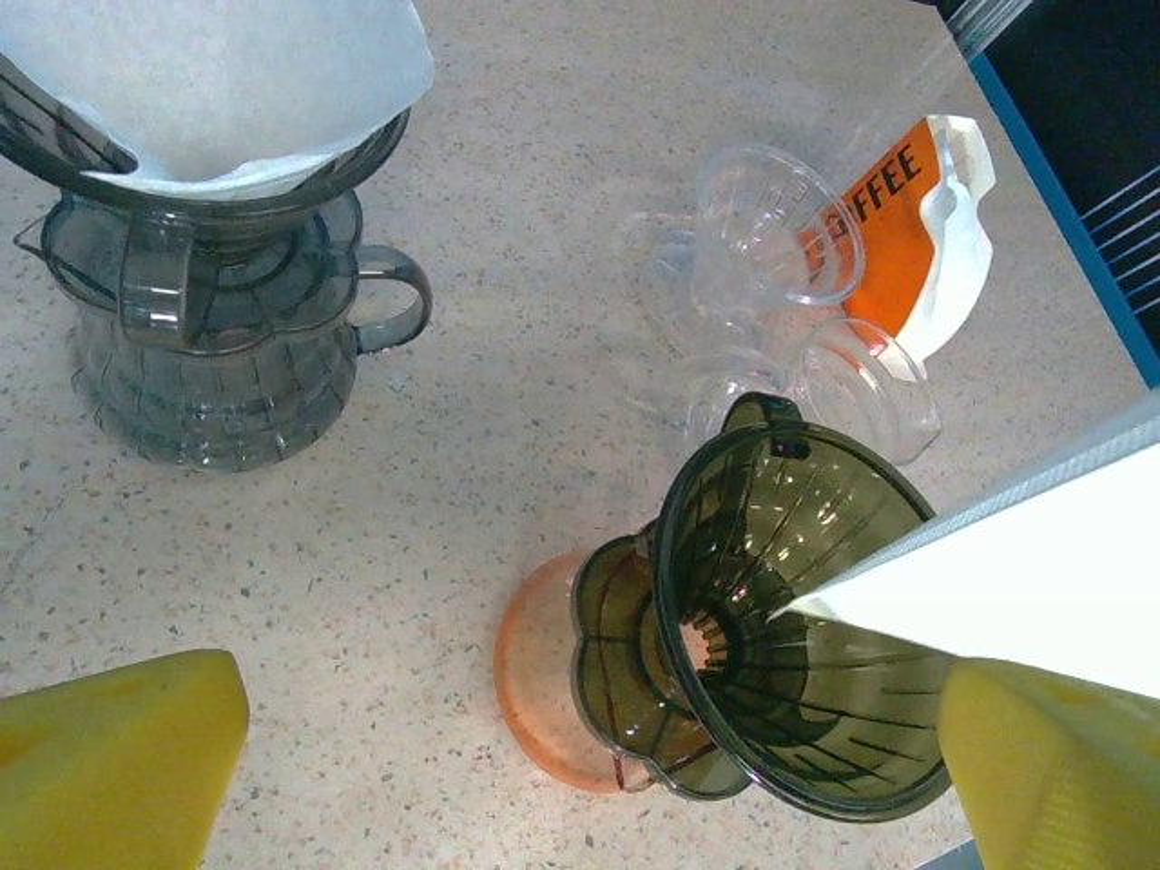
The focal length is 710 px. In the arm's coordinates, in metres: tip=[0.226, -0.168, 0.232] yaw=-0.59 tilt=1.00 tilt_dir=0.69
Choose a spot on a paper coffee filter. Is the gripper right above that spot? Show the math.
Paper coffee filter: at (231, 98)
Spot straight below the gripper: (363, 750)
Offset right in the image ≈ -0.083 m
Offset up in the image ≈ 0.174 m
Image right, in the arm's axes = (cos(yaw), sin(yaw)) = (cos(-0.59), sin(-0.59)) = (0.831, -0.556)
Image up, in the arm's axes = (-sin(yaw), cos(yaw)) = (0.556, 0.831)
Move = offset right × image right + offset up × image up = -0.083 × (0.831, -0.556) + 0.174 × (0.556, 0.831) = (0.028, 0.191) m
New position = tip + move = (0.226, -0.168) + (0.028, 0.191) = (0.254, 0.023) m
Distance to move = √(0.028² + 0.191²) = 0.193 m
Lined up (within 0.02 m)? 0.193 ≥ 0.02, so no
